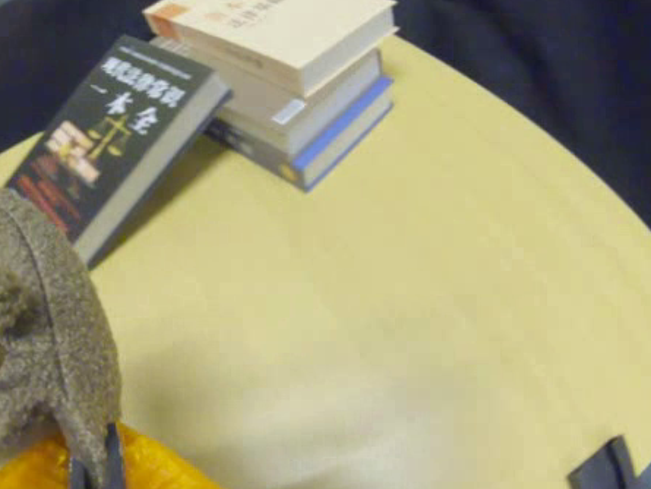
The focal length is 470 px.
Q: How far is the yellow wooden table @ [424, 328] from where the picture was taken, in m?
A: 0.380 m
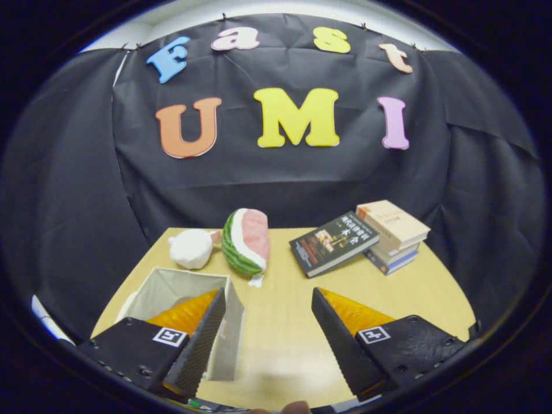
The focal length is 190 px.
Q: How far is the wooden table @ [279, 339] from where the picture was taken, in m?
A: 0.306 m
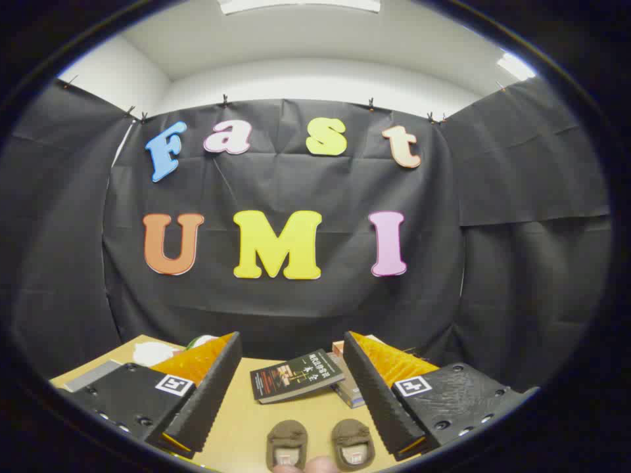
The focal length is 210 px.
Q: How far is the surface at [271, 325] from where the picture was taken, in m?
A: 0.770 m
